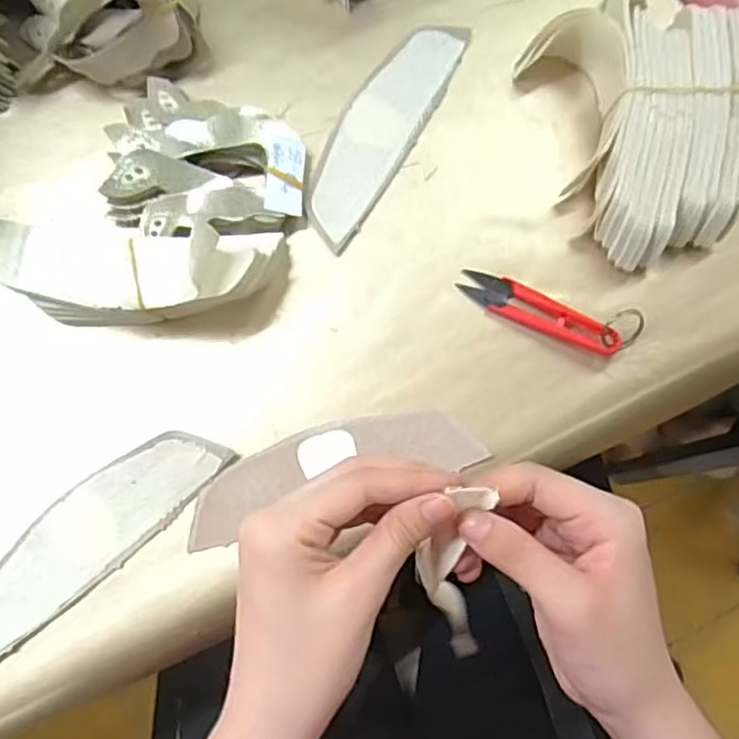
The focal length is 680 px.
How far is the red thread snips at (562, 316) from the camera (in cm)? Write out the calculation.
Opposite edges: (456, 286), (642, 331)
Physical size ≈ 12.0 cm
Size in pixels = √((642 − 456)² + (331 − 286)²) = 191 px
Depth = focal length × physical size / size in pixels = 680 × 12.0 / 191 = 42.7 cm
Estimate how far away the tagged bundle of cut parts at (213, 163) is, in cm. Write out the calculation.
Opposite edges: (110, 155), (307, 155)
Physical size ≈ 12.5 cm
Size in pixels = 307 − 110 = 197 px
Depth = focal length × physical size / size in pixels = 680 × 12.5 / 197 = 43.1 cm
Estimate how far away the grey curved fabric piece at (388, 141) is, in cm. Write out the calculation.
Opposite edges: (460, 27), (328, 247)
Physical size ≈ 17.0 cm
Size in pixels = √((460 − 328)² + (247 − 27)²) = 257 px
Depth = focal length × physical size / size in pixels = 680 × 17.0 / 257 = 45.0 cm
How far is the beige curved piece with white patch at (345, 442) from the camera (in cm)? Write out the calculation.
Opposite edges: (188, 541), (486, 447)
Physical size ≈ 18.7 cm
Size in pixels = √((486 − 188)² + (541 − 447)²) = 312 px
Depth = focal length × physical size / size in pixels = 680 × 18.7 / 312 = 40.8 cm
